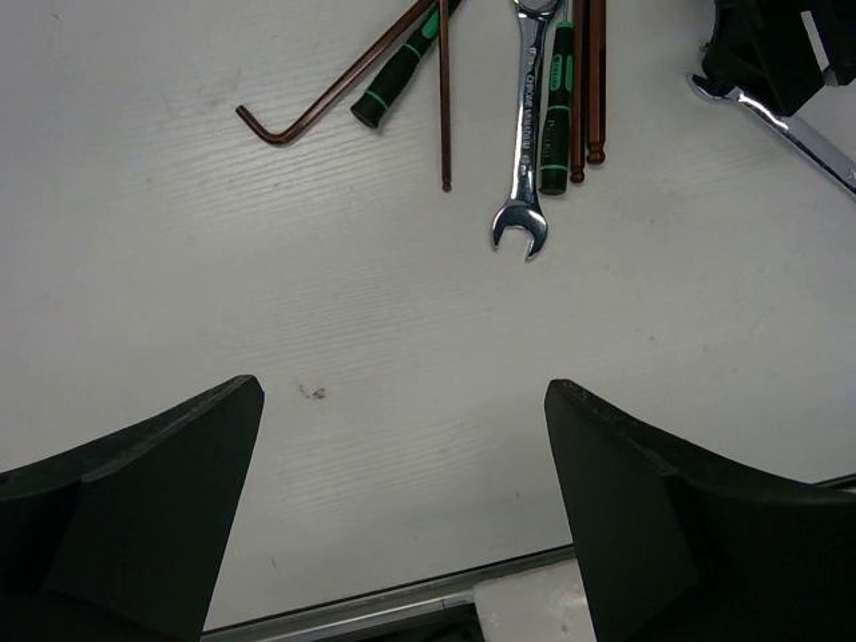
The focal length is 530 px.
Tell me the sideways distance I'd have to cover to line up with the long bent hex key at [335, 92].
Left: 4.7 centimeters
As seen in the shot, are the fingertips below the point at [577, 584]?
No
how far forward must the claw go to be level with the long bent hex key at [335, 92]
21.9 centimeters
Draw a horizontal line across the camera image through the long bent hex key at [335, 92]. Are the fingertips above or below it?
Below
